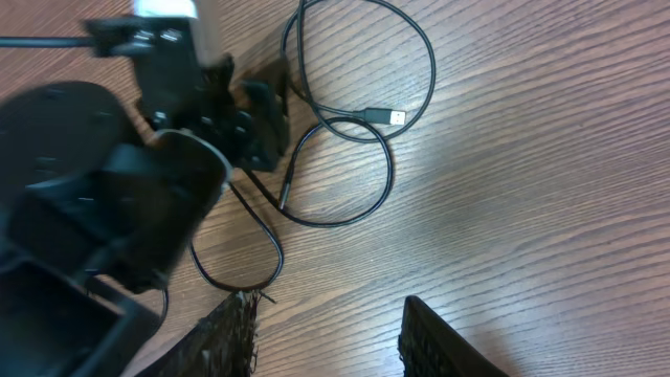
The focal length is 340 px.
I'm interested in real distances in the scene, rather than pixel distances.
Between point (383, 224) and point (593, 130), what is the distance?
200 millimetres

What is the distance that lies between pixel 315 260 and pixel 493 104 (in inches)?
9.28

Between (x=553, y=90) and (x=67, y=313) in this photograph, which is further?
(x=553, y=90)

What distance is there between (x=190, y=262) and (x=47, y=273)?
257mm

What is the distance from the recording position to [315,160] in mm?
355

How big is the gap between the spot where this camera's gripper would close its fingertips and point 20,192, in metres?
0.12

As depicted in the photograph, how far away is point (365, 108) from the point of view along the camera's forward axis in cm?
33.1

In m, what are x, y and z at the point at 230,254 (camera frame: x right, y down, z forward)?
(-0.120, 0.081, 0.402)

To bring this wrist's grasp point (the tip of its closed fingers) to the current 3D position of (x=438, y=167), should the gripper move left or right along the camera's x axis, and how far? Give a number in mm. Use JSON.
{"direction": "right", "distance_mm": 101}

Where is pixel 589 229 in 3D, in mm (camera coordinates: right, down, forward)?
(229, 38, 299)

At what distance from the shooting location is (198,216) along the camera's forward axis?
220 millimetres

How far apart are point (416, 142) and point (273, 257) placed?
0.20 metres

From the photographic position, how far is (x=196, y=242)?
412 millimetres

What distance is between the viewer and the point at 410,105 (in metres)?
0.32

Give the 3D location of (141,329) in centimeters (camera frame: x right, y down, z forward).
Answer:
(-10.6, 7.9, 18.8)

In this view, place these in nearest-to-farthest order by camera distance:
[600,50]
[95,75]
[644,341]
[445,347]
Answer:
[445,347] → [600,50] → [644,341] → [95,75]

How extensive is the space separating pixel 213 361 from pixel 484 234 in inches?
12.24

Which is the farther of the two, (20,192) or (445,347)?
(20,192)

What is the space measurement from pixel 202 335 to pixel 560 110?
32.9 cm

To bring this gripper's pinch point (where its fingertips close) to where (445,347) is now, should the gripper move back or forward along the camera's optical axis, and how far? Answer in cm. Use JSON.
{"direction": "back", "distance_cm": 3.0}

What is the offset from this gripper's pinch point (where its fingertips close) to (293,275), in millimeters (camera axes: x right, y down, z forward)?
(-43, 66, 290)

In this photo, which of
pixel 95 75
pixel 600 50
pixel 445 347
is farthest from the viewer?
pixel 95 75

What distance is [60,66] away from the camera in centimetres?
42.3

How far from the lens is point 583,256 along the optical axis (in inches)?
11.96

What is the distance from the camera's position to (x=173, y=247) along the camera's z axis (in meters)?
0.20

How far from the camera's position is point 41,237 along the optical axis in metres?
0.14

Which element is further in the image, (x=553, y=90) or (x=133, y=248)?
(x=553, y=90)
